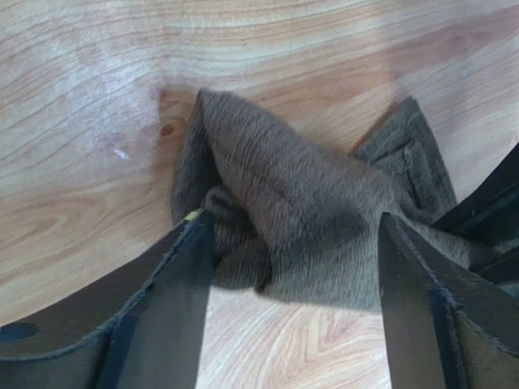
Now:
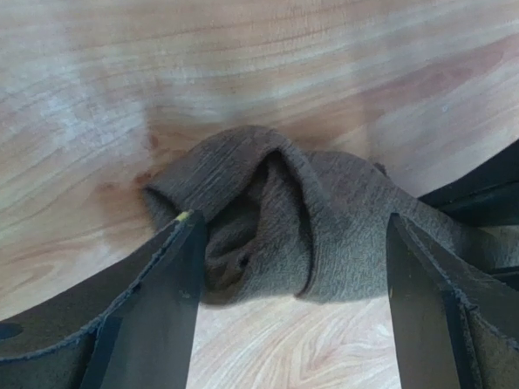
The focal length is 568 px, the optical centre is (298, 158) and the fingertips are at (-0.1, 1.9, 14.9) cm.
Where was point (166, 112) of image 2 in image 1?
[173, 62]
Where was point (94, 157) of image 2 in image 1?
[99, 106]
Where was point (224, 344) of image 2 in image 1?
[238, 310]
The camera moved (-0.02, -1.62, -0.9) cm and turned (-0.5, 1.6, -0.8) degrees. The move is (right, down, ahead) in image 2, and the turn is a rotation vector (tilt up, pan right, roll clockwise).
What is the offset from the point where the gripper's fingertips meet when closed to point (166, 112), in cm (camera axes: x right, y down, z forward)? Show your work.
Match in image 1: (173, 62)
Lens distortion: small
Corrected for the turn = (173, 62) rotated by (0.5, -1.6, 0.8) degrees = (157, 54)
Disparity in y = 54 - 112 = -58 px
Pixels from centre = 54 - 158 = -104 px
Depth = (focal length * move down - pixels from centre * move ahead) / disparity = (568 * (-1.62) - (-104) * (-0.9)) / (-58) = (-920.16 - 93.6) / (-58) = -1013.76 / (-58) = 17.5 cm
Right of the camera = (x - centre x) * depth / focal length = (166 - 298) * 17.5 / 568 = -4.1 cm
Down from the camera = (y - centre y) * depth / focal length = (112 - 158) * 17.5 / 568 = -1.4 cm
Offset = (right, down, depth) - fingertips = (-4.1, -1.4, 17.5) - (-0.1, 1.9, 14.9) = (-4.0, -3.3, 2.6) cm
Would the fingertips close on that exact spot? no
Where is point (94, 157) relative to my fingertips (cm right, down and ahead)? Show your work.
Match in image 1: (99, 106)
Lens distortion: small
Corrected for the turn = (99, 106) rotated by (0.5, -1.6, 0.8) degrees = (82, 98)
Disparity in y = 98 - 157 = -59 px
Pixels from centre = 98 - 158 = -60 px
Depth = (focal length * move down - pixels from centre * move ahead) / disparity = (568 * (-1.62) - (-60) * (-0.9)) / (-59) = (-920.16 - 54) / (-59) = -974.16 / (-59) = 16.5 cm
Right of the camera = (x - centre x) * depth / focal length = (94 - 298) * 16.5 / 568 = -5.9 cm
Down from the camera = (y - centre y) * depth / focal length = (157 - 158) * 16.5 / 568 = 0.0 cm
Offset = (right, down, depth) - fingertips = (-5.9, 0.0, 16.5) - (-0.1, 1.9, 14.9) = (-5.8, -1.9, 1.6) cm
Would the fingertips close on that exact spot? no
